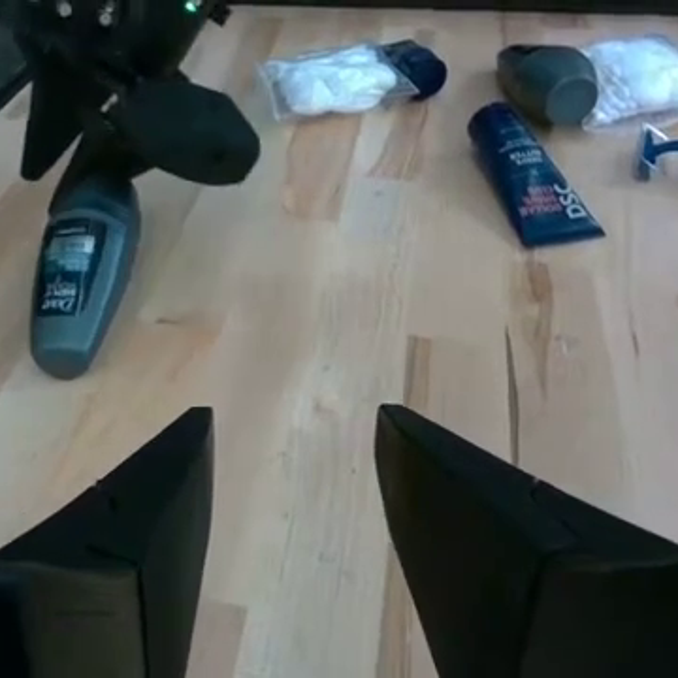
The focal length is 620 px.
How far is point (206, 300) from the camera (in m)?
0.310
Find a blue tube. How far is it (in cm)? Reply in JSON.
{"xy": [550, 219], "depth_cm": 32.4}
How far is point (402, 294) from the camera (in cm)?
30.4
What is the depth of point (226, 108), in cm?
29.2
